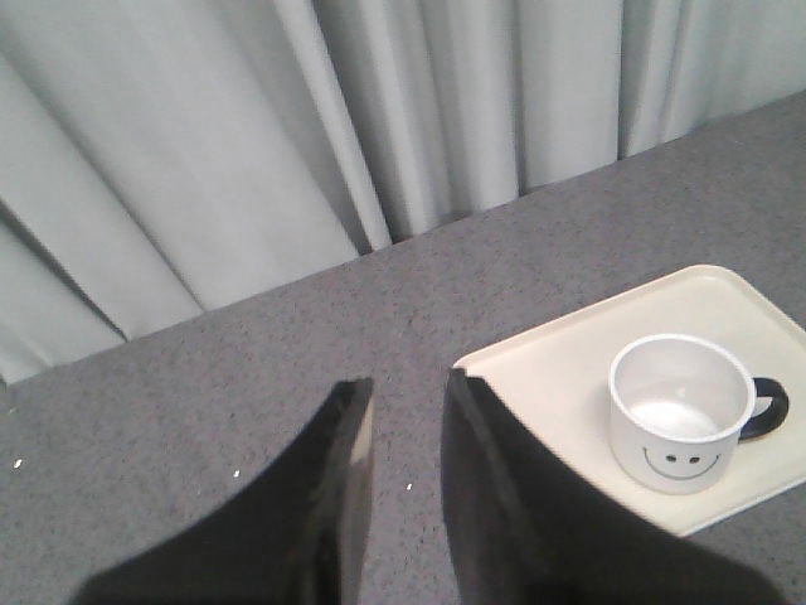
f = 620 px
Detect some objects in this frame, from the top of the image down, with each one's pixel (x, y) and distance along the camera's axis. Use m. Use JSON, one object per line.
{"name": "white curtain", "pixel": [164, 163], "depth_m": 0.596}
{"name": "cream tray", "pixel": [550, 376], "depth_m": 0.566}
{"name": "white mug", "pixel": [681, 405], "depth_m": 0.503}

